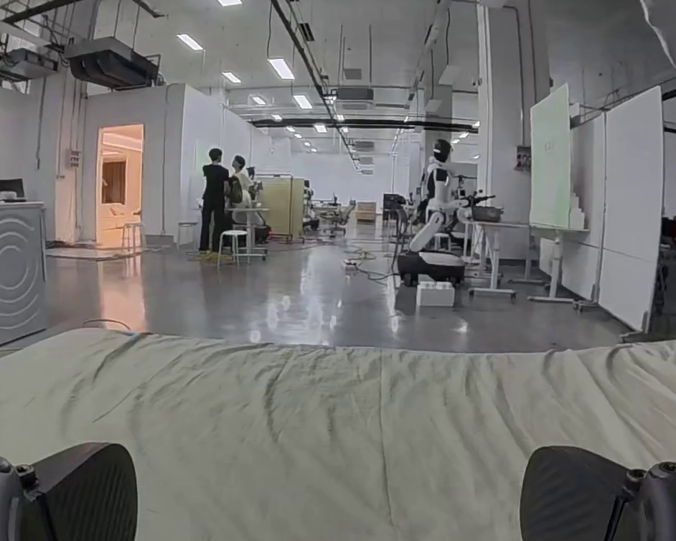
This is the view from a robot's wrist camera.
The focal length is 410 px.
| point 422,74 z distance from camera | 7.55 m |
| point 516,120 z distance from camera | 5.50 m |
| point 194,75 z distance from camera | 7.35 m |
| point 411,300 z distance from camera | 3.77 m |
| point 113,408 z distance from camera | 0.62 m |
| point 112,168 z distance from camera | 6.85 m |
